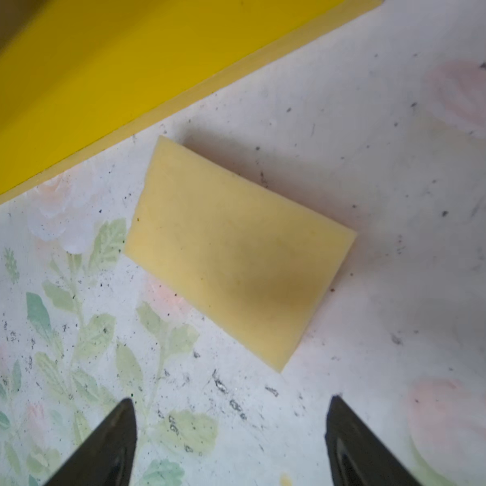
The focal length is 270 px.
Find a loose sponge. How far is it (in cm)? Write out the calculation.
Location: (236, 252)
Endpoints: (196, 307), (258, 185)
Size in pixels = sqrt((258 - 196)^2 + (307 - 185)^2) = 137 px
Actual size: about 7.0 cm
Depth = focal length * actual size / size in pixels = 270 * 7.0 / 137 = 13.8 cm
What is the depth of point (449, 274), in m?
0.113
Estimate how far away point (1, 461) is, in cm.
30.9
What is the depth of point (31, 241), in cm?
25.2
